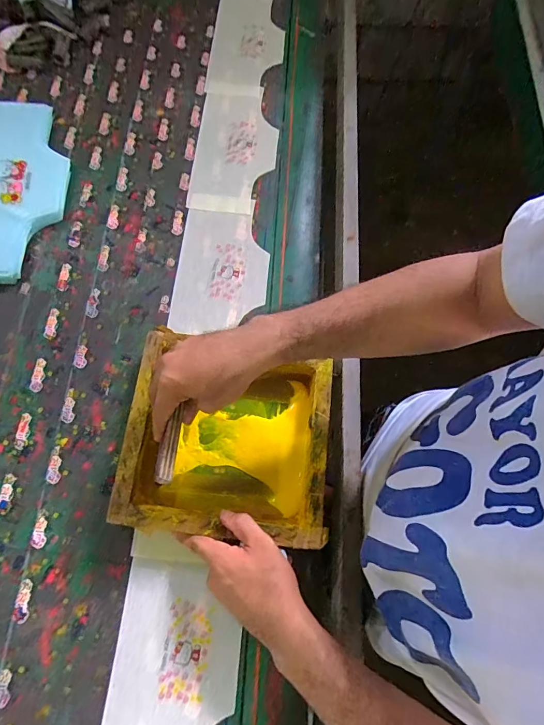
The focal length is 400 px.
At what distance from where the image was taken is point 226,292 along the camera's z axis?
61.6 centimetres

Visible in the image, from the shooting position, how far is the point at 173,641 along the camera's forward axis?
0.452 metres

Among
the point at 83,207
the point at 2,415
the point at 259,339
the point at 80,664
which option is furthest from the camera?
the point at 83,207

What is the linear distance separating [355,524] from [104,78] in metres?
0.908

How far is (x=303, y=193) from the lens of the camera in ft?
2.281

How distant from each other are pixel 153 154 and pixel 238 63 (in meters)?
0.284

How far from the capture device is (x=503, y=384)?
0.309 metres

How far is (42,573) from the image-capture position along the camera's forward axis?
46.8 cm

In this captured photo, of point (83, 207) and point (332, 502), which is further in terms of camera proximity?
point (83, 207)

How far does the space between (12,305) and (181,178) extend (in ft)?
1.116

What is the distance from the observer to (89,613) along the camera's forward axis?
45.5 centimetres

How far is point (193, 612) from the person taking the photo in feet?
1.516

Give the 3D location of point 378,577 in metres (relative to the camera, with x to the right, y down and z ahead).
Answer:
(0.105, 0.215, 0.399)

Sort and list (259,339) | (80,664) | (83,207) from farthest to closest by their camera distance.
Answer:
(83,207) → (80,664) → (259,339)

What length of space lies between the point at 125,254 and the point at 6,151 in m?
0.276

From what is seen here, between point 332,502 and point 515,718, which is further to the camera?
point 332,502

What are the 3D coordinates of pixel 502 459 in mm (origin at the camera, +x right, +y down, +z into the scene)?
(160, 68, 281)

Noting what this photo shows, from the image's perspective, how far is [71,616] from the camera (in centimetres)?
45.4

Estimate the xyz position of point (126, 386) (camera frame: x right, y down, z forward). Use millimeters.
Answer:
(-204, 33, 555)

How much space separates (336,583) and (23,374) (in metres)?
0.496

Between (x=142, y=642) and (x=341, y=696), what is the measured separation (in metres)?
0.234

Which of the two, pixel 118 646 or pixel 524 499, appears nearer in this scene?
pixel 524 499

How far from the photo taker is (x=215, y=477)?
1.696 ft
